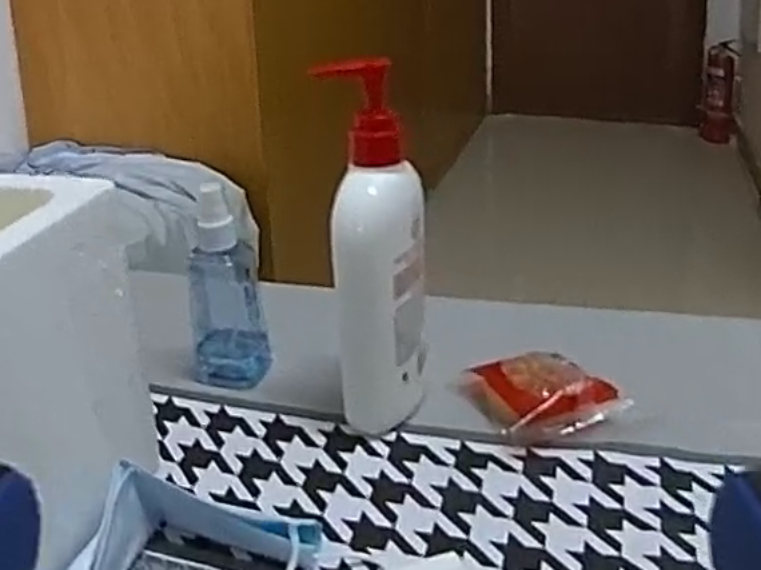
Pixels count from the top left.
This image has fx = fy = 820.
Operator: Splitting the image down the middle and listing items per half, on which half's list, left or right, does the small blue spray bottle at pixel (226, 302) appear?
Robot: left
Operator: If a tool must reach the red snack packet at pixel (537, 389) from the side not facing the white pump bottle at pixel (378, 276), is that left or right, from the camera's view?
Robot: right
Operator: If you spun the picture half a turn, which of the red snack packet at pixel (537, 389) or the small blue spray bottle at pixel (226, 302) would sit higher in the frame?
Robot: the red snack packet
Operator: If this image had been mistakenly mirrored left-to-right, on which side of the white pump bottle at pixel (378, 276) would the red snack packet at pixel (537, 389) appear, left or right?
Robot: left
